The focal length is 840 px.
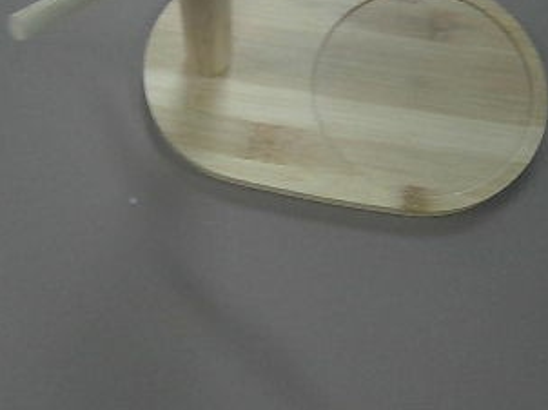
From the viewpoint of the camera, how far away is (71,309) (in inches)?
16.70

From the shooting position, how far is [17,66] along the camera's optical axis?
0.457 metres

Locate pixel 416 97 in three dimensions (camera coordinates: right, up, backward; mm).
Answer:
(77, 59, -454)

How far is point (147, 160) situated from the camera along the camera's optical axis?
1.462 ft

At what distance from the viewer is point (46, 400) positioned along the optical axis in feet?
1.352

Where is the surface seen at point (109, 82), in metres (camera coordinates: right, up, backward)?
(-0.090, 0.067, -0.457)

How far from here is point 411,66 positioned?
0.459 meters

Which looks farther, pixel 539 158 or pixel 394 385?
pixel 539 158

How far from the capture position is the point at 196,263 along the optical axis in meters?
0.433

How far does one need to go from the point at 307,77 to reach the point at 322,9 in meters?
0.042

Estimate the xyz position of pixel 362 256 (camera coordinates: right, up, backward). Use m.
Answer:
(0.045, -0.026, -0.437)

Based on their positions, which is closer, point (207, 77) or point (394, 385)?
point (394, 385)

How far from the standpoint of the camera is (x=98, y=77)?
0.457 m

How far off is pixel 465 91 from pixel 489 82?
0.015m

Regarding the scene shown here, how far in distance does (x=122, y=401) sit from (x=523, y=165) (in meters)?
0.237

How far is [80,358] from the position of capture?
418 mm

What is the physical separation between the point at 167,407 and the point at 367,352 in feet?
0.330

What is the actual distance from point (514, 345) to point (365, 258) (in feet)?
0.278

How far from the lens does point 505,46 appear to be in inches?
18.29
